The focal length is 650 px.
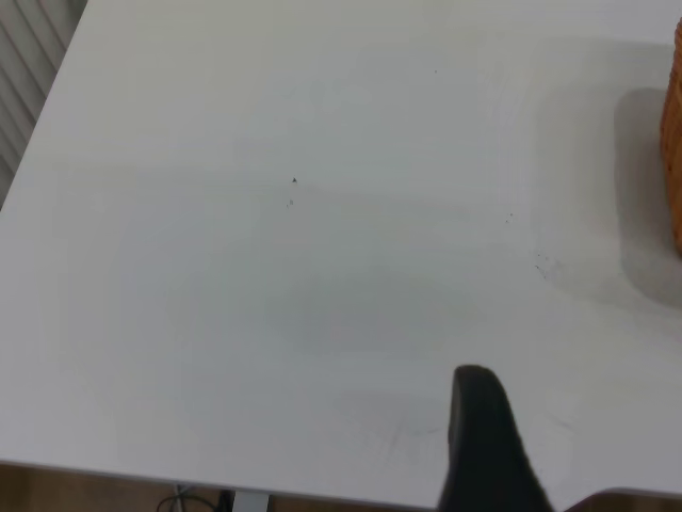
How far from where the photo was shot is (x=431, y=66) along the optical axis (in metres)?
0.556

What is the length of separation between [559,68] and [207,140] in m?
0.302

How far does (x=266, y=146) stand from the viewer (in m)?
0.513

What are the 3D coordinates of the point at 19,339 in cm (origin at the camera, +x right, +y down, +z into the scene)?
(-21.5, 5.0, 43.2)

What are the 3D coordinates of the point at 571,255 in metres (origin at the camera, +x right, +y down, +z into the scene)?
(0.161, -0.006, 0.472)

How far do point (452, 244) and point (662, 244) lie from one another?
0.152 metres

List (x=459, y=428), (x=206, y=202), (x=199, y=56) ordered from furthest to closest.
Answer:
(x=199, y=56) > (x=206, y=202) > (x=459, y=428)

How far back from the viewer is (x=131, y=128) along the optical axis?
1.694 ft

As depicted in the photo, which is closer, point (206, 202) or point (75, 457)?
point (75, 457)

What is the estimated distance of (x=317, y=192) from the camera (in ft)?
1.620

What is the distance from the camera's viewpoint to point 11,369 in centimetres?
42.2

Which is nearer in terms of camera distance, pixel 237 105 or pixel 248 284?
pixel 248 284

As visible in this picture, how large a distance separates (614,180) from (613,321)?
0.120 metres

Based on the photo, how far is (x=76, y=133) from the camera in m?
0.513

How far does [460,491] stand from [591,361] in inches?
14.87

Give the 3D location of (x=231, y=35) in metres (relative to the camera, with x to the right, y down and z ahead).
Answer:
(-0.100, -0.196, 0.565)

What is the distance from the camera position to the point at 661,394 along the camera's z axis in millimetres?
422

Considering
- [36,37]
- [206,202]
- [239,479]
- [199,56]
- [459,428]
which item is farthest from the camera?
[36,37]

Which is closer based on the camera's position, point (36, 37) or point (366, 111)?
point (366, 111)

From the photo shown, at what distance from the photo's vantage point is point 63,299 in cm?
44.7

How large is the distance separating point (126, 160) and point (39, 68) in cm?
29.8

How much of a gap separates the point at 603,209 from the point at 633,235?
0.093 feet

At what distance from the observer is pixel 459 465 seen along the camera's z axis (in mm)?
92
